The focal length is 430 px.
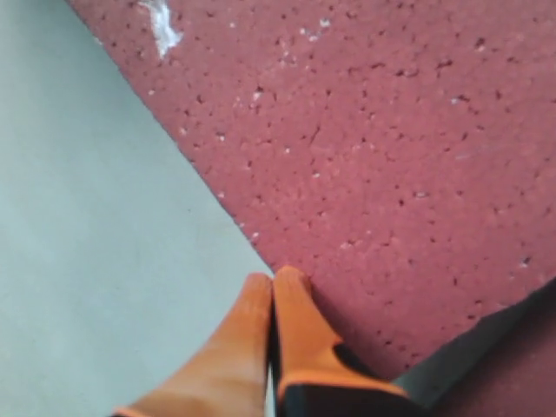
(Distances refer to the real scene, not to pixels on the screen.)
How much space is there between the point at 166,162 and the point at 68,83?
0.059 meters

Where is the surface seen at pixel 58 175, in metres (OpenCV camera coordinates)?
(-0.099, -0.007, 0.196)

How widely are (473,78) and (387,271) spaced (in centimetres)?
5.5

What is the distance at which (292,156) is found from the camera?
122 millimetres

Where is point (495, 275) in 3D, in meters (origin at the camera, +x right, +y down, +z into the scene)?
(0.056, 0.022, 0.111)

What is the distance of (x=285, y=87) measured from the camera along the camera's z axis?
0.121m

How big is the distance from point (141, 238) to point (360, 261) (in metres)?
0.108

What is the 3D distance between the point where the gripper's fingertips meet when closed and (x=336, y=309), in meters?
0.017

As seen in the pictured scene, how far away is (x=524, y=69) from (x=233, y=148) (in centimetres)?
7.8

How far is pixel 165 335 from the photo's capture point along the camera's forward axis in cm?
18.7

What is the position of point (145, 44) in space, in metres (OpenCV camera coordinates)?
(-0.040, -0.045, 0.131)

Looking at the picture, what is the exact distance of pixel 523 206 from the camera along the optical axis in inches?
4.27

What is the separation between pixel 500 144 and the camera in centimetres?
10.9

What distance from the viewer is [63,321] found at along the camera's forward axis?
0.648 feet

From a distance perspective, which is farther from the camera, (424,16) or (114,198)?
(114,198)

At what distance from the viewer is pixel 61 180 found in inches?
7.70

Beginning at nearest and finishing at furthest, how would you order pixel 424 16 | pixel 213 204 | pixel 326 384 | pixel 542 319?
pixel 326 384, pixel 424 16, pixel 542 319, pixel 213 204

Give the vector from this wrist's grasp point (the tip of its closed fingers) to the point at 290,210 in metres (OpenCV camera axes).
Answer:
(0.005, -0.026, 0.002)

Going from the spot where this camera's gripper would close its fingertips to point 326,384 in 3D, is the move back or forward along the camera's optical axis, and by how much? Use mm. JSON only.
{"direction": "back", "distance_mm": 53}

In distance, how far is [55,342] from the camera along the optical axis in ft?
0.653

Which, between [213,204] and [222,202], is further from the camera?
[213,204]

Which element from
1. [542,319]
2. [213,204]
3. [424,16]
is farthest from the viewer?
[213,204]

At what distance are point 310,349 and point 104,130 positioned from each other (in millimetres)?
149

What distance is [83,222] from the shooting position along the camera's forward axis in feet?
0.636

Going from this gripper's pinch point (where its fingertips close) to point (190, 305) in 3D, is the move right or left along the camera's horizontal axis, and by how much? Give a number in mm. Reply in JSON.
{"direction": "left", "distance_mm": 36}

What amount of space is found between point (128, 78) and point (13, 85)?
3.98 inches

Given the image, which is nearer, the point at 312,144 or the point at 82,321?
the point at 312,144
